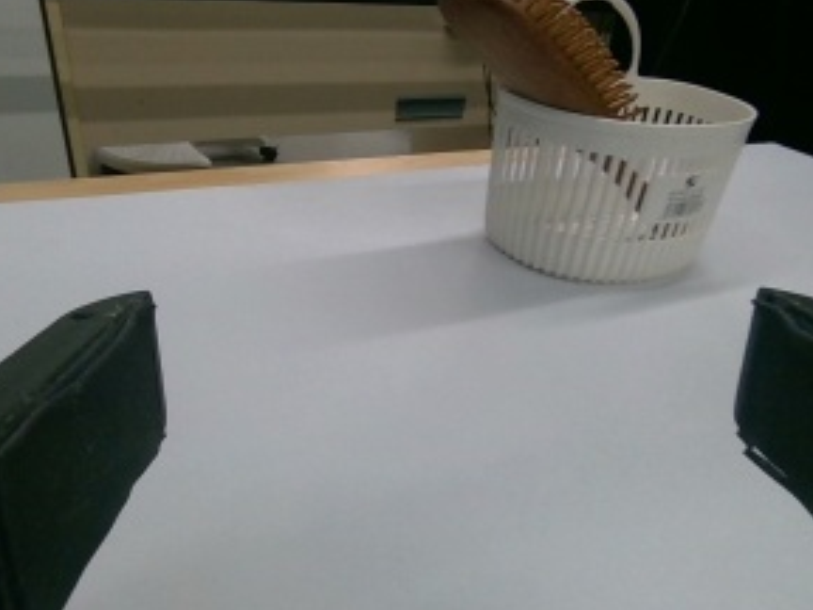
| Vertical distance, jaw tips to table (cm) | 11.5 |
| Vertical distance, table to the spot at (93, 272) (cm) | 0.0 |
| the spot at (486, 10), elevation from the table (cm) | 14.9 |
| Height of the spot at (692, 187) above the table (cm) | 6.5 |
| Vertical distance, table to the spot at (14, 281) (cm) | 0.0 |
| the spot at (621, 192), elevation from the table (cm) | 6.2 |
